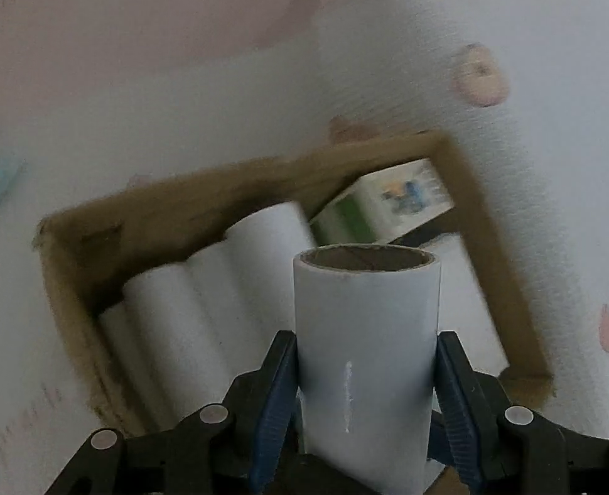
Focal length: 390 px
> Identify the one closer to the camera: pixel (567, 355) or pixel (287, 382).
pixel (287, 382)
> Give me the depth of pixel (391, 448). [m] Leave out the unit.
0.106
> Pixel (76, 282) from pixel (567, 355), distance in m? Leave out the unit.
0.365
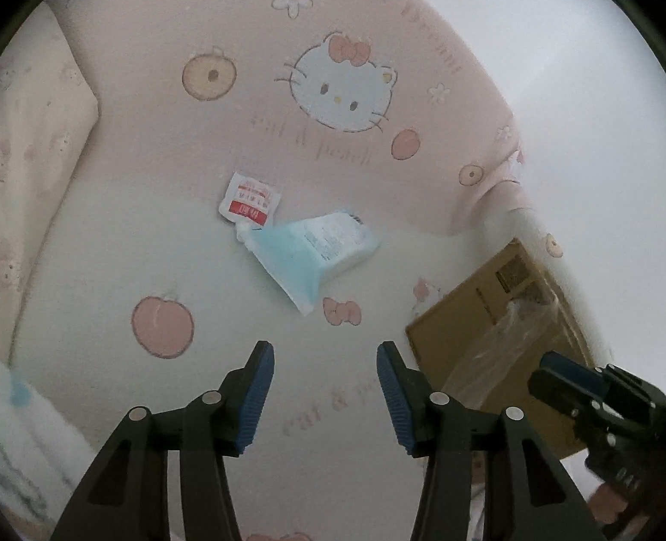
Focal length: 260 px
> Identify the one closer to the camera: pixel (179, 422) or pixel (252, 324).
pixel (179, 422)
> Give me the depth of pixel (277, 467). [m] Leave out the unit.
0.160
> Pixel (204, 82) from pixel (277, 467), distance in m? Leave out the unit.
0.404
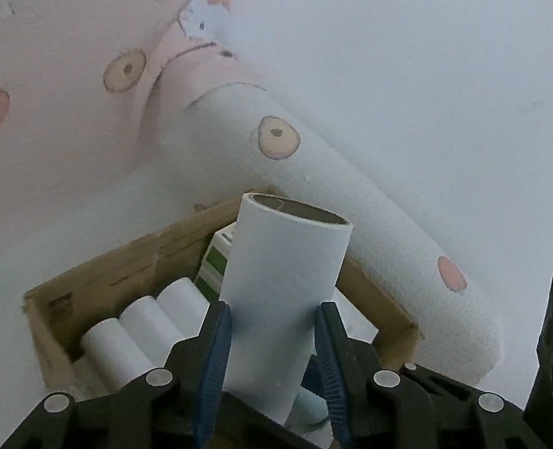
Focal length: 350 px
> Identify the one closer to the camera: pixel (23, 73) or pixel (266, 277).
pixel (266, 277)
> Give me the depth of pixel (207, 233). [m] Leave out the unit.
0.321
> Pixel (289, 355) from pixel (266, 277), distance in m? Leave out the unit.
0.033
